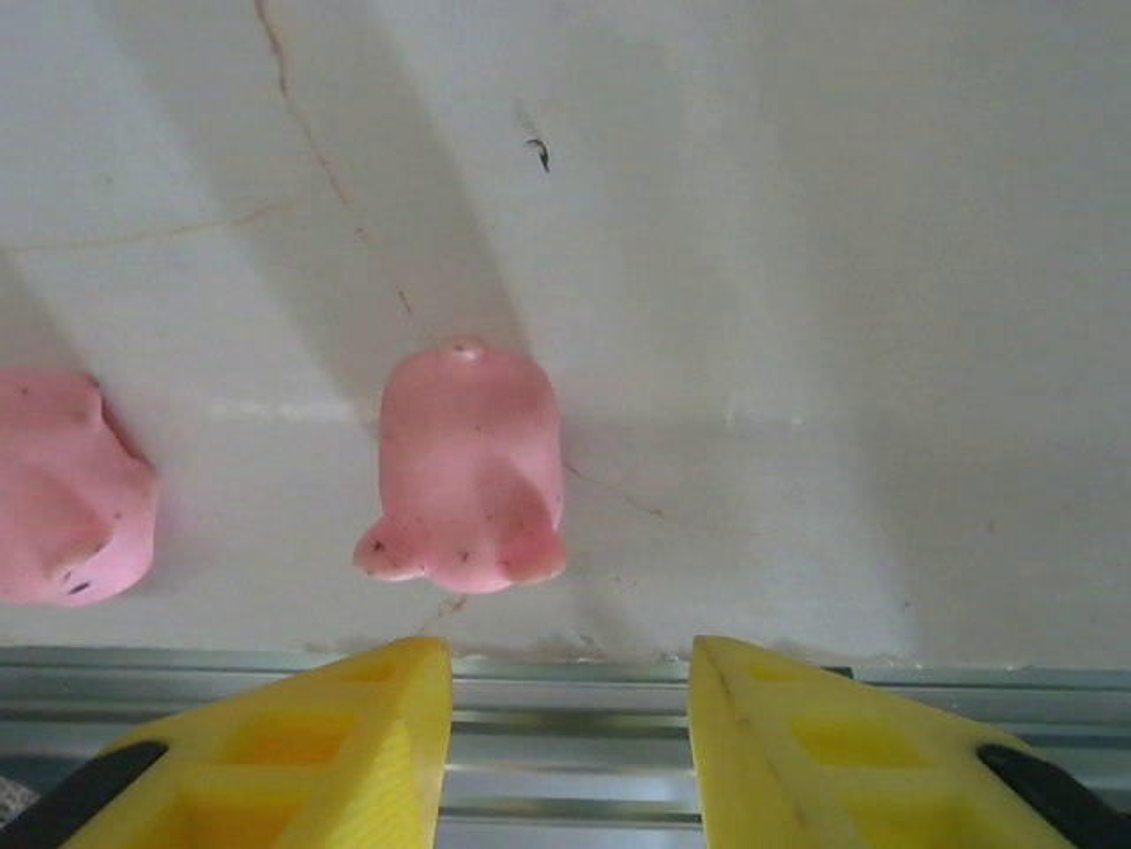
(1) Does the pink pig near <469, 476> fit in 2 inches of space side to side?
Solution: Yep
